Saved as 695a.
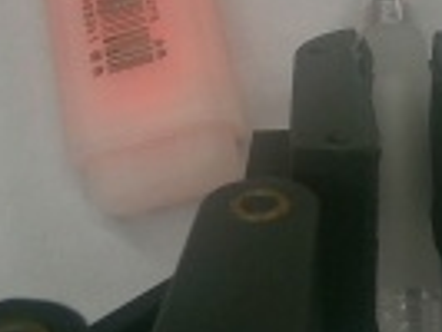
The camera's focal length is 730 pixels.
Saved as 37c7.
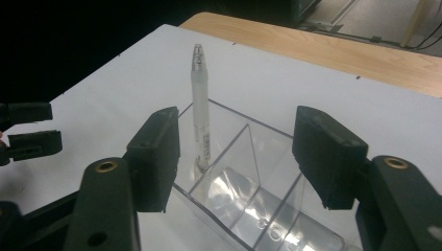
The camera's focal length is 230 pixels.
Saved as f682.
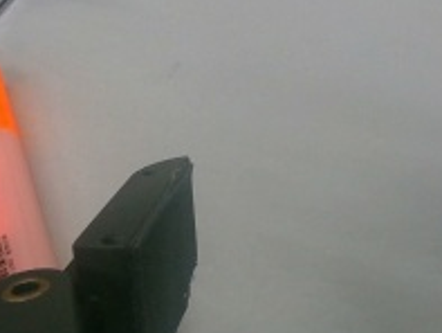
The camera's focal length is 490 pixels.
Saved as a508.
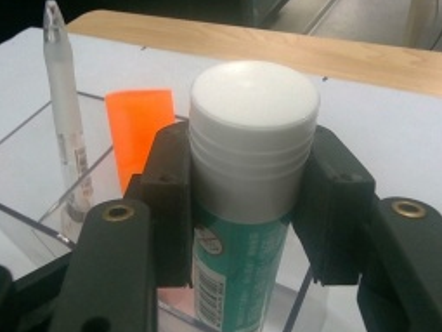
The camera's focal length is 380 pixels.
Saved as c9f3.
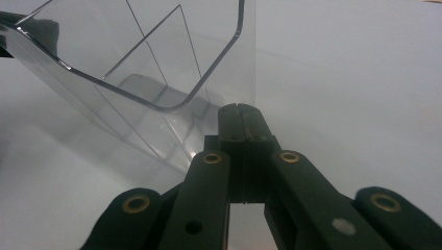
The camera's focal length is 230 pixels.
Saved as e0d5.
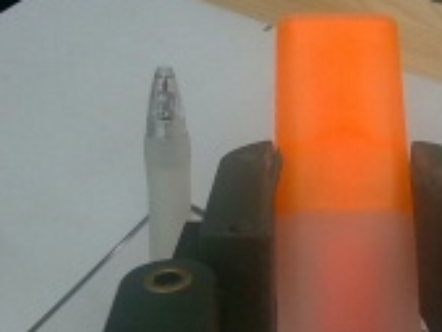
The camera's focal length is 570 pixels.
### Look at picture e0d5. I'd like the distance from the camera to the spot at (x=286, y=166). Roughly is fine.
The range from the camera to the spot at (x=286, y=166) is 10 cm.

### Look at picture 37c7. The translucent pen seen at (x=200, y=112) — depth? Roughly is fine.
The estimated depth of the translucent pen seen at (x=200, y=112) from the camera is 16 cm.

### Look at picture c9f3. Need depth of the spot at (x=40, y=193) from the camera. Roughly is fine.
The distance between the lens and the spot at (x=40, y=193) is 16 cm.

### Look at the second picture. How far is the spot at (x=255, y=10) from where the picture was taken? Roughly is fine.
By my estimate, the spot at (x=255, y=10) is 147 cm from the camera.

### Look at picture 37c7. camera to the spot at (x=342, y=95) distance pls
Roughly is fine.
The spot at (x=342, y=95) appears at a camera distance of 27 cm.

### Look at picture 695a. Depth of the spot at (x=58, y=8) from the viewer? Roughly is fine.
The spot at (x=58, y=8) lies at roughly 11 cm from the camera.

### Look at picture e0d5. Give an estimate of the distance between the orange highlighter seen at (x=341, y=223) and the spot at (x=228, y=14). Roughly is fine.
The 3D distance between the orange highlighter seen at (x=341, y=223) and the spot at (x=228, y=14) comes to 34 cm.

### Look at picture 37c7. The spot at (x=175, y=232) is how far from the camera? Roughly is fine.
The camera is separated from the spot at (x=175, y=232) by 21 cm.

